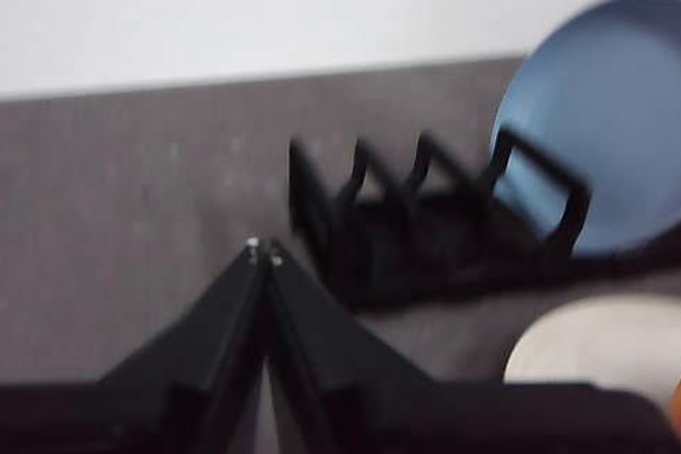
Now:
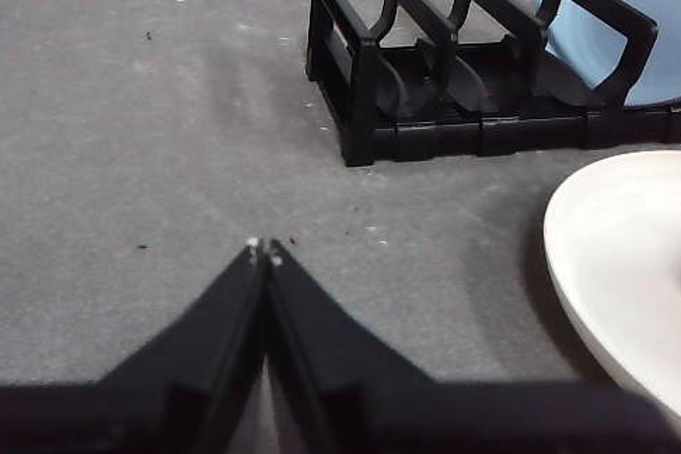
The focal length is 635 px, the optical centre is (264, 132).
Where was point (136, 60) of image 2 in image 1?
[134, 222]
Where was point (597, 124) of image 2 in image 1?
[549, 273]
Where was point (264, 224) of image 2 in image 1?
hidden
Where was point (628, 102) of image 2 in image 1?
[575, 252]
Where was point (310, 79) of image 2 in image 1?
[293, 233]
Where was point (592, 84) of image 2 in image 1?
[541, 237]
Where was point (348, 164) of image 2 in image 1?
hidden
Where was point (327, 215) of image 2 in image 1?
hidden
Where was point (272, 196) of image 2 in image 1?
hidden
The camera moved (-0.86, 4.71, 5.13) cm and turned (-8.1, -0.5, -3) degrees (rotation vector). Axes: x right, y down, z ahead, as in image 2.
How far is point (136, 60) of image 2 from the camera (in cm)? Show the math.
Match in image 1: (134, 222)
Lens distortion: small
Corrected for the turn = (134, 222) rotated by (8.1, 0.5, 3) degrees = (139, 125)
Disparity in y = 125 − 60 = 65 px
Pixels from centre = 125 − 132 = -7 px
Depth = (focal length × move down − pixels from centre × move ahead) / disparity = (635 × 4.71 − (-7) × 5.13) / 65 = (2990.85 − (-35.91)) / 65 = 3026.76 / 65 = 46.6 cm
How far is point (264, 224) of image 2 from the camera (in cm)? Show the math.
Match in image 1: hidden, so can't triangulate
Depth by eye ≈ 32.1 cm
